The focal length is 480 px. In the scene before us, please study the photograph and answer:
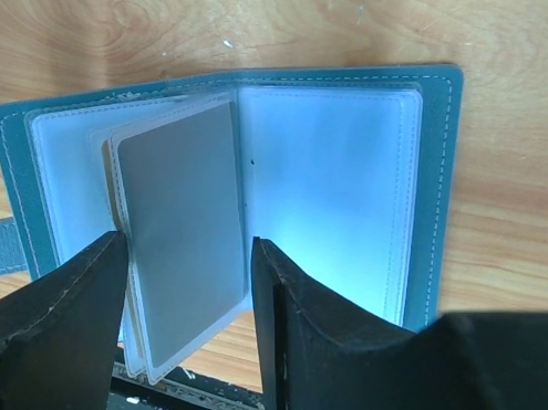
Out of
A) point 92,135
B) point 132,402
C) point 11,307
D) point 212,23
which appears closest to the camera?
point 11,307

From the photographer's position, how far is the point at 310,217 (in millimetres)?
176

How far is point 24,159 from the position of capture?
0.475 ft

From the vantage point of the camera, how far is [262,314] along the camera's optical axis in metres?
0.113

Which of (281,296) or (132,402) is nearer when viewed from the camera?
(281,296)

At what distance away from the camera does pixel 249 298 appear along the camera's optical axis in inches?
7.80

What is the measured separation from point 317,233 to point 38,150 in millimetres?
101

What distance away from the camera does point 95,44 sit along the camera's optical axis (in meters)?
0.175

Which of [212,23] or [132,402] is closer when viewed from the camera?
[212,23]

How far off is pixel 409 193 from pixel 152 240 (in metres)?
0.086

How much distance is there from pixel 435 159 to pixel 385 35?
0.043 m

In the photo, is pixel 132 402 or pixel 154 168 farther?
pixel 132 402

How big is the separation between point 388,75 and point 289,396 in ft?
0.376

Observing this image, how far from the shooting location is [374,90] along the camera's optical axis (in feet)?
0.505

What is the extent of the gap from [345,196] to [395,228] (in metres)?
0.020

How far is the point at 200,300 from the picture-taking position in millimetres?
174

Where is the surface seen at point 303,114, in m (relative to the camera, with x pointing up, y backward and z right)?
(0.031, -0.163, 0.010)

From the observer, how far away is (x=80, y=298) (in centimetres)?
9.0

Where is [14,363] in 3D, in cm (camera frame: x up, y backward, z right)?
(-2.1, -5.9, -3.4)

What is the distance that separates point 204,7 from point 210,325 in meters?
0.117

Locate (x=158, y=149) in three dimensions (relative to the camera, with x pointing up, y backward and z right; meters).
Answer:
(0.017, -0.145, -0.036)

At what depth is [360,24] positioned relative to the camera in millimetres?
156

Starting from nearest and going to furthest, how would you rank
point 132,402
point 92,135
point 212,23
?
point 92,135, point 212,23, point 132,402
